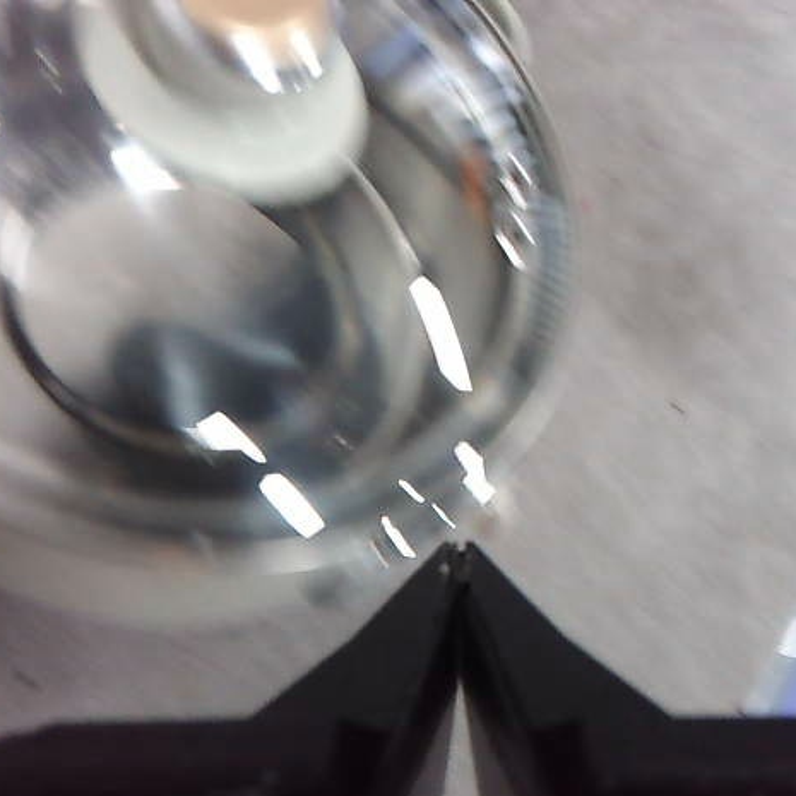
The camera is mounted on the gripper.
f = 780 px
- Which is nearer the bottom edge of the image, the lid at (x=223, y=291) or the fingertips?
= the fingertips
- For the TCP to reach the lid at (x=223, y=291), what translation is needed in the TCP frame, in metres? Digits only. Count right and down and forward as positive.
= (-0.100, -0.004, 0.219)
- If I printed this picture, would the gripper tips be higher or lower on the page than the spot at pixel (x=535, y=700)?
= higher
